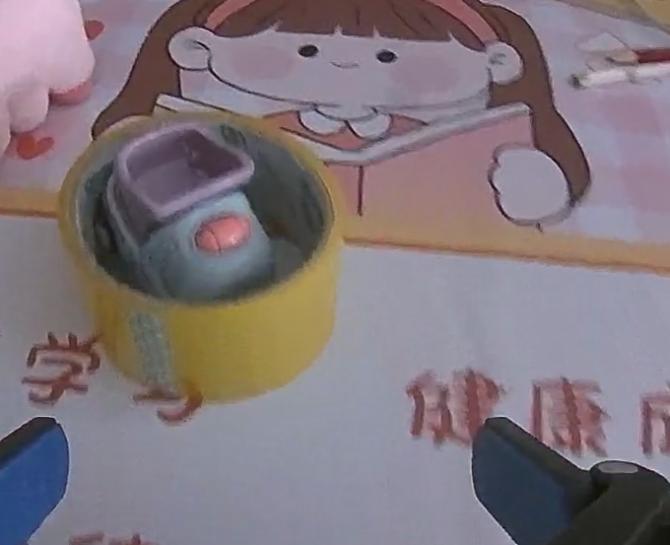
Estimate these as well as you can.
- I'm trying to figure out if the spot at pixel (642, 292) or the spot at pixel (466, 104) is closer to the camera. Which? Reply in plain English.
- The spot at pixel (642, 292) is nearer the lens.
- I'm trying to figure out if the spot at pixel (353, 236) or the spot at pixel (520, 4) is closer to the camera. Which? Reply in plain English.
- The spot at pixel (353, 236) is nearer the lens.
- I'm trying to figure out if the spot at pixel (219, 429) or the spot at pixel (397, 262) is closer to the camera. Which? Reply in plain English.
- The spot at pixel (219, 429) is nearer the lens.
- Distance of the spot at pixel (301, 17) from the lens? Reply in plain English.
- The depth is 357 mm.
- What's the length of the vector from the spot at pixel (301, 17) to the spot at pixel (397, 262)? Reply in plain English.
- Close to 166 mm.
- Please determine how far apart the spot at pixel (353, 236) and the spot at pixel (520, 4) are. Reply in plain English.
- The distance is about 199 mm.
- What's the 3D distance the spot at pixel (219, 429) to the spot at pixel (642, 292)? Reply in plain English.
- Best guess: 154 mm.
